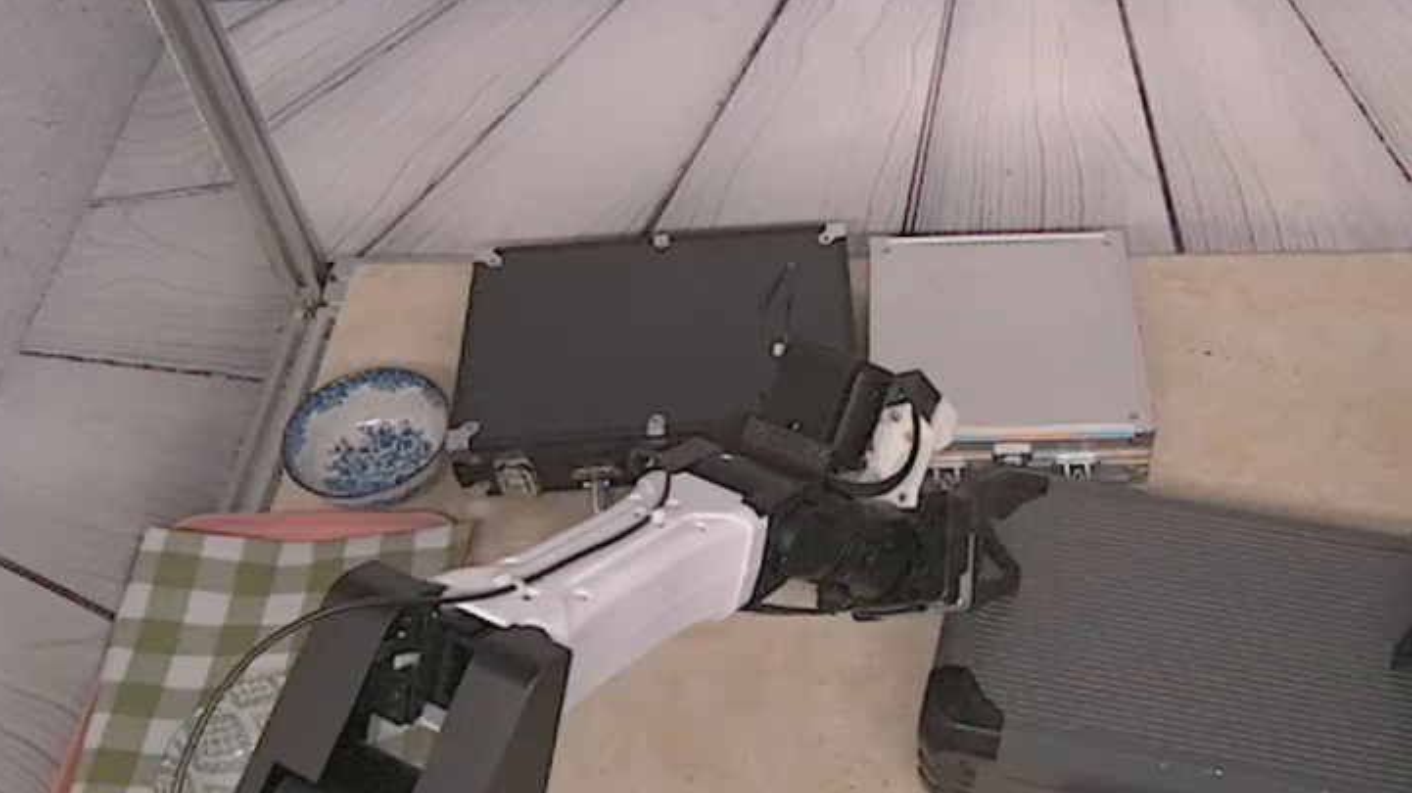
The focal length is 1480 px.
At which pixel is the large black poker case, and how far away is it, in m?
(1217, 713), 0.867 m
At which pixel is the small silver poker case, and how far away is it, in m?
(1040, 343), 1.098 m
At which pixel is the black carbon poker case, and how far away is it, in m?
(627, 329), 1.121 m
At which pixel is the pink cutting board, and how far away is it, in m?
(339, 521), 1.059 m
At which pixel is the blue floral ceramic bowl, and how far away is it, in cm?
(373, 435), 110.4 cm
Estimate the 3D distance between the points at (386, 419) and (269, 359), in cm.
19.1
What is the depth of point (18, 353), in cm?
88.6
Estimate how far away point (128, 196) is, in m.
1.019
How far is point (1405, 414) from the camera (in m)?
1.141
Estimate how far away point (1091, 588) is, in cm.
92.3
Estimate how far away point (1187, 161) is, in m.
1.203
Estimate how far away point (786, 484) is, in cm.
72.5
